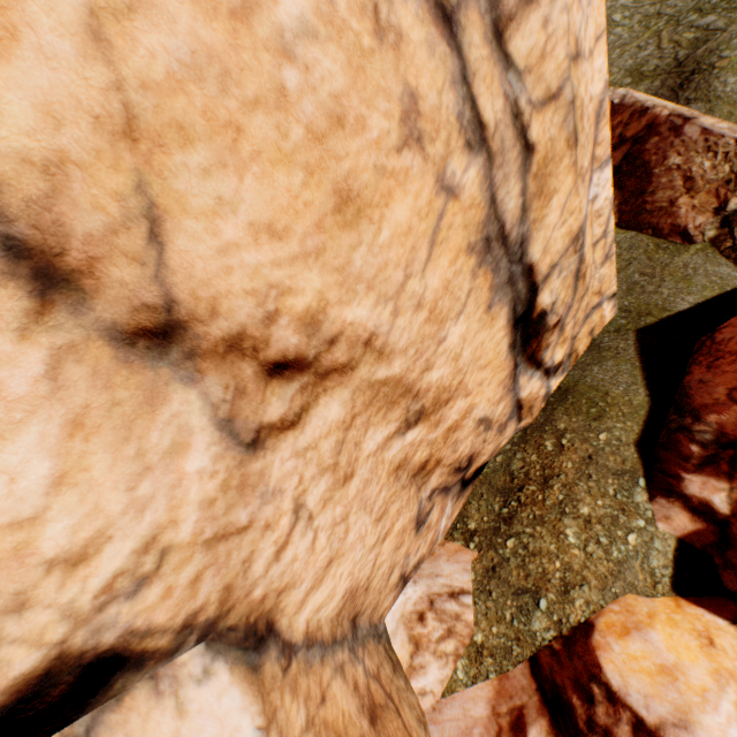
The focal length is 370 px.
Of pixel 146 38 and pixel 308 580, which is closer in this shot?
pixel 146 38

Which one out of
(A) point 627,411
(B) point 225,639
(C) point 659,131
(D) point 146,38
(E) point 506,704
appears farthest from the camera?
(C) point 659,131

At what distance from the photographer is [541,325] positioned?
752 centimetres

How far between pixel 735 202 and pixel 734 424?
24.5 ft

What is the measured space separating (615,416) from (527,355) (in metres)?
2.96

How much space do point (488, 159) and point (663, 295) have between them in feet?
29.9

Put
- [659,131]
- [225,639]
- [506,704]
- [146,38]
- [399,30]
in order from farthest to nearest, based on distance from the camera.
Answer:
[659,131] → [506,704] → [225,639] → [399,30] → [146,38]

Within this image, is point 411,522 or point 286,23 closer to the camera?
point 286,23

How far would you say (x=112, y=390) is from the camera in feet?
7.32

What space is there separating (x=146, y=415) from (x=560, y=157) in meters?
6.21

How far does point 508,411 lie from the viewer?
812 centimetres

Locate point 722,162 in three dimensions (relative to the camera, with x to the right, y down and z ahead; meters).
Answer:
(10.14, -5.89, 10.55)

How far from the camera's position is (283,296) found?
304 cm

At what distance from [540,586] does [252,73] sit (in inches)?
337

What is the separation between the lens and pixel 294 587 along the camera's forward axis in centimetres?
409

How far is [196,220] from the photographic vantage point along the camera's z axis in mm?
2367

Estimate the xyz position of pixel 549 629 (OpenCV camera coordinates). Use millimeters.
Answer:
(3249, 4673, 6602)

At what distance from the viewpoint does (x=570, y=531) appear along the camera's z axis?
735cm

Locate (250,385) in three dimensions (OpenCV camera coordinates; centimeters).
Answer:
(-97, 14, 304)

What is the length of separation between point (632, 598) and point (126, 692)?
25.1 feet

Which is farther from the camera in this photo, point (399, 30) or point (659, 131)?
point (659, 131)

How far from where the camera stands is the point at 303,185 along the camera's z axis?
2.79 m

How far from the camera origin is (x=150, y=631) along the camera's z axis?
281cm
